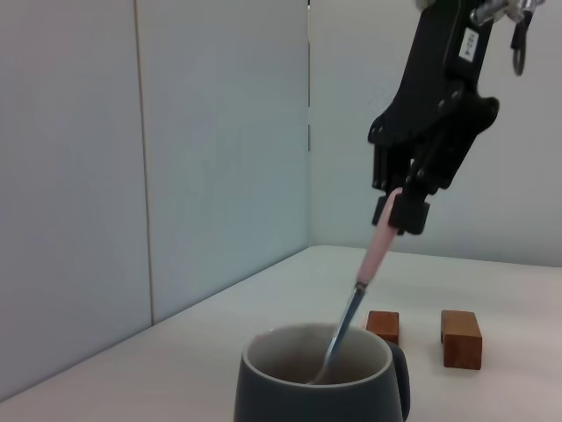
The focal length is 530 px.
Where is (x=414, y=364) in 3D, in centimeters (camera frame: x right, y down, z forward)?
(11.8, 12.7, 45.3)

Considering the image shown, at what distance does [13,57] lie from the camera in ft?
1.273

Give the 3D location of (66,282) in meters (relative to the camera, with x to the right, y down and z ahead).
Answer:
(-0.173, 0.058, 0.448)

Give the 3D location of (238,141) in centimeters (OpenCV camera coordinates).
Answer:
(-4.6, -9.0, 66.3)

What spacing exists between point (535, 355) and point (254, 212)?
1.234 ft

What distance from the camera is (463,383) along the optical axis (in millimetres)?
420

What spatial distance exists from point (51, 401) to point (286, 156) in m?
0.479

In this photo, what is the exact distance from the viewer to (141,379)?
1.443 feet

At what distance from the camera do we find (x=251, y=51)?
0.674 m

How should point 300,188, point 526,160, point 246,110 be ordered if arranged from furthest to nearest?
point 300,188 > point 526,160 > point 246,110

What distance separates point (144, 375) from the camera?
447mm

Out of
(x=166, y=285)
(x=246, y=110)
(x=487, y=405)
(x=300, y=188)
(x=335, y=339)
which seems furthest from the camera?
(x=300, y=188)

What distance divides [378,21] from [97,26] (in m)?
0.465

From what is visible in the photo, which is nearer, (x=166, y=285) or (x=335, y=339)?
(x=335, y=339)

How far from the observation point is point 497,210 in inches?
30.38

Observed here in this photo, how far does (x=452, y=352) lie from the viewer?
0.443 meters

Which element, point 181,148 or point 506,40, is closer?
point 181,148

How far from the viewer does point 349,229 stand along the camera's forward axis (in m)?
0.866

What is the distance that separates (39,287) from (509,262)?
2.068 feet

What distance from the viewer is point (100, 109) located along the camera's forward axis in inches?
18.22

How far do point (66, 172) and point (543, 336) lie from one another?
45.0cm

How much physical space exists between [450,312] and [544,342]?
8.9 cm
